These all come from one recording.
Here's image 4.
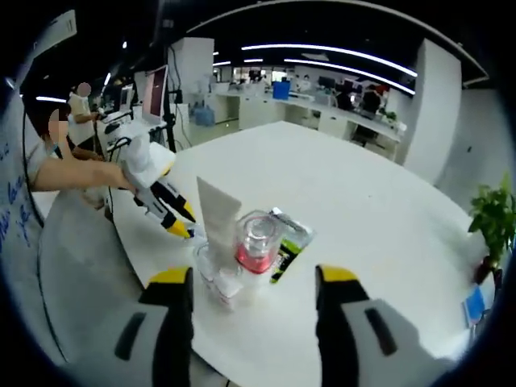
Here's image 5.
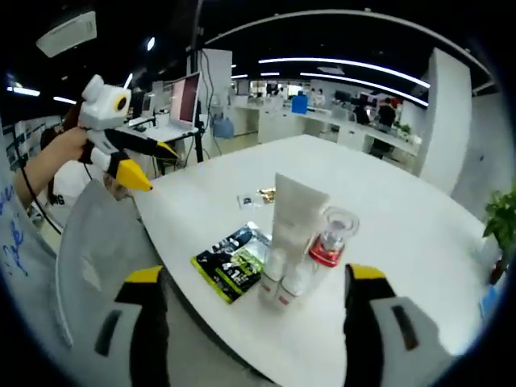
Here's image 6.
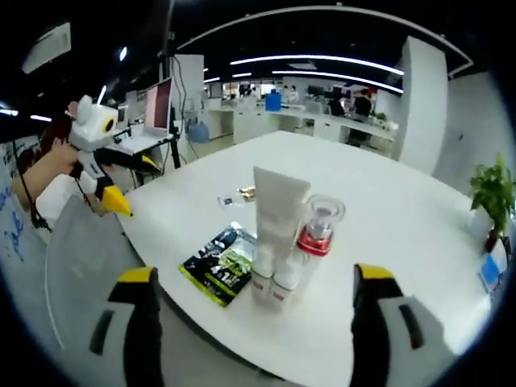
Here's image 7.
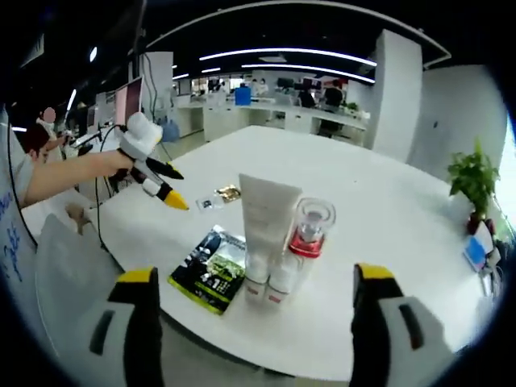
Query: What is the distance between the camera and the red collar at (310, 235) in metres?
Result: 0.156
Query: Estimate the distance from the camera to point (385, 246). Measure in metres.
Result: 0.289
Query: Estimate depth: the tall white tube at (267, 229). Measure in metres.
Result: 0.168
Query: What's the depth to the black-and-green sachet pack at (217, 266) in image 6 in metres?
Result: 0.263
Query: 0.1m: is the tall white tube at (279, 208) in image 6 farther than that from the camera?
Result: Yes.
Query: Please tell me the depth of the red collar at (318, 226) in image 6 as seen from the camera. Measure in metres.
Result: 0.151
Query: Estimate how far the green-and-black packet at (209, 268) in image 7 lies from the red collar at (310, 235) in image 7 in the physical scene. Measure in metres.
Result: 0.189
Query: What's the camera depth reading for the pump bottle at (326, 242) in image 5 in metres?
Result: 0.153
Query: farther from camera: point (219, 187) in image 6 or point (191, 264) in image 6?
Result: point (219, 187) in image 6
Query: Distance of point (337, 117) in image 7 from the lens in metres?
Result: 2.323
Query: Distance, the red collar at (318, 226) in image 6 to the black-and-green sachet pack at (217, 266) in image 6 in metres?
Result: 0.191
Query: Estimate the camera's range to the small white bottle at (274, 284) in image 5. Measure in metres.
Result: 0.178
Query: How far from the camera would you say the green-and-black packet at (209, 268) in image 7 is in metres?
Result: 0.260
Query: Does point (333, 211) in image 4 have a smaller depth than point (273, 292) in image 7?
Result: No.
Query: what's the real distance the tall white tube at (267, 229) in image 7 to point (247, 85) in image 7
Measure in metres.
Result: 5.908
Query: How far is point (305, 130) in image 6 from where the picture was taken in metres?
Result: 3.568
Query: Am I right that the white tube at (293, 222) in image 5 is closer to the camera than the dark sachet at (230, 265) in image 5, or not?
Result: Yes.
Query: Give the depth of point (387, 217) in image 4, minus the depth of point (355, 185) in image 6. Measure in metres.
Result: -0.123
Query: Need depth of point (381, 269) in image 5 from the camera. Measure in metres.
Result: 0.246
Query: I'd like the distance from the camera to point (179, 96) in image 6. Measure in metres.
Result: 3.477
